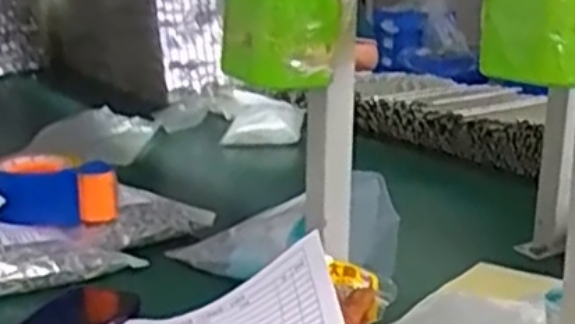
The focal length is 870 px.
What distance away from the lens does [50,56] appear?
244.5cm

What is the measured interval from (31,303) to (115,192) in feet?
0.555

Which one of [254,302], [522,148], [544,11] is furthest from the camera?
[522,148]

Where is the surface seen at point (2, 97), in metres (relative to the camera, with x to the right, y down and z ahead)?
(-0.758, -0.174, 2.368)

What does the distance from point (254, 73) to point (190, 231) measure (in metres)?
0.407

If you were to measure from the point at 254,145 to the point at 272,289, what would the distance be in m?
0.793

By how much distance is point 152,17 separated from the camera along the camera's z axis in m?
1.903

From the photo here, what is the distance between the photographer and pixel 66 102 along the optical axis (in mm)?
2340

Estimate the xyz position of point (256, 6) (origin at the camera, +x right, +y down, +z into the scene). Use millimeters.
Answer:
(-25, -124, 694)

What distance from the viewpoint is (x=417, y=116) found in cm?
153.2

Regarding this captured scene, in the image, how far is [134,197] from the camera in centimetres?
107.9

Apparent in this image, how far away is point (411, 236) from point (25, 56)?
5.005 feet

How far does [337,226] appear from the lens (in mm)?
804

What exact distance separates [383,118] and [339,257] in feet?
2.763

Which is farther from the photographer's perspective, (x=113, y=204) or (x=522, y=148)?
(x=522, y=148)

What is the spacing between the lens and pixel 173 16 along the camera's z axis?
197.2 centimetres

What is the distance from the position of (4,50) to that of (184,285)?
1.637 m

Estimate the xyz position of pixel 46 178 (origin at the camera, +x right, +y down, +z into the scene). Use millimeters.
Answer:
(-265, 17, 981)

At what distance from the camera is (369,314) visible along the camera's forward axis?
776mm

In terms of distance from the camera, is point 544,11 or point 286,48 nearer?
point 544,11

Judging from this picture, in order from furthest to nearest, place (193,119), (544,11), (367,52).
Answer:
1. (367,52)
2. (193,119)
3. (544,11)

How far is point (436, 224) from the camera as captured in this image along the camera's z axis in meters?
1.274

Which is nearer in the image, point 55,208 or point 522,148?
point 55,208
